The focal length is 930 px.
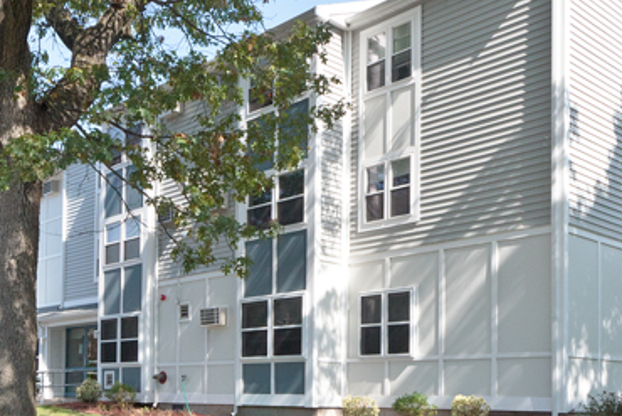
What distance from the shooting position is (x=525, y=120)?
1647 centimetres

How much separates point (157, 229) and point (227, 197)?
2494 millimetres

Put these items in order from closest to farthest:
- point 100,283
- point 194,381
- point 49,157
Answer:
point 49,157 < point 194,381 < point 100,283

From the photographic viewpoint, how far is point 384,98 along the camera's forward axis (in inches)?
747

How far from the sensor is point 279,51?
13.1 meters

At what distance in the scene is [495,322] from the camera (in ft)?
54.4

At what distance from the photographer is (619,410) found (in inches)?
566

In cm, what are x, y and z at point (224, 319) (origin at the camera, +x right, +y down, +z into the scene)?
(-192, 245, 2069)

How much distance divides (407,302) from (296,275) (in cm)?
238

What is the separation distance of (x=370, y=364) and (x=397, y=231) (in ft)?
8.75

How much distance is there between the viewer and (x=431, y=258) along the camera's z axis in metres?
17.8

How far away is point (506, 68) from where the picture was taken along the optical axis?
16918 millimetres

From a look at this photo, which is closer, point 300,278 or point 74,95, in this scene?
point 74,95

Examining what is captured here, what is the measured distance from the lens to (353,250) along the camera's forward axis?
63.3 ft

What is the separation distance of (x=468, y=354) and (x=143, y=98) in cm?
829

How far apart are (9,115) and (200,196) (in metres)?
2.74

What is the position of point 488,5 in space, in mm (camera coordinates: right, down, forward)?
(3241, -3714, 17351)

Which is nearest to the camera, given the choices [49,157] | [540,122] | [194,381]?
[49,157]

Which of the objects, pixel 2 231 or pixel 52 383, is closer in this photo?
pixel 2 231

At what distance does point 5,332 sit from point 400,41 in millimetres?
10826

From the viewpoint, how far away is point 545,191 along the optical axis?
16.0 meters

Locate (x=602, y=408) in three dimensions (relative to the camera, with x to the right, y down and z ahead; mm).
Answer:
(4374, 3005, 14881)
